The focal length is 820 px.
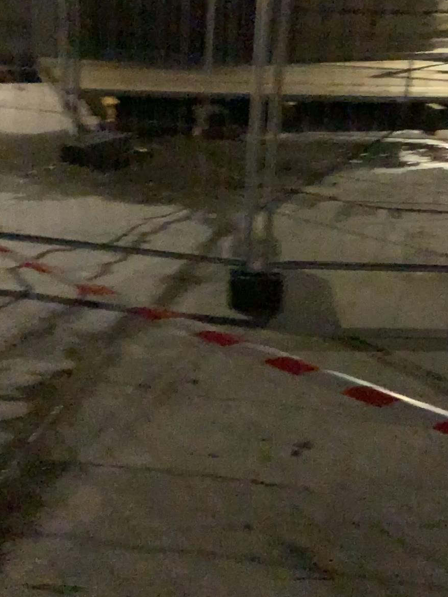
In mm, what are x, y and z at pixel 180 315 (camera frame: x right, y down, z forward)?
(-180, 69, 3417)

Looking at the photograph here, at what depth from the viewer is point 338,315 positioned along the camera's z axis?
3.53 m

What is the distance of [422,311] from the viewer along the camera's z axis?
3558mm

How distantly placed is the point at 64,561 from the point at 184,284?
6.01 ft

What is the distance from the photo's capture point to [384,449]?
8.36 ft

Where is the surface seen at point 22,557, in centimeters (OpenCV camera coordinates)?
(-48, 62, 204)

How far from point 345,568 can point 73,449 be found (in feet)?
2.92

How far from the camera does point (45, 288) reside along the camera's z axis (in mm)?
3629

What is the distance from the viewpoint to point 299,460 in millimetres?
2471

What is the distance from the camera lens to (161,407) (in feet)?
8.96

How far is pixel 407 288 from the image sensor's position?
374 cm

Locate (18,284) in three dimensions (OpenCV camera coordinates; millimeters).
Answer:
(-900, -63, 3630)

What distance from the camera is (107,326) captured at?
330 cm

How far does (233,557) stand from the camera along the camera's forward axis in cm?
207
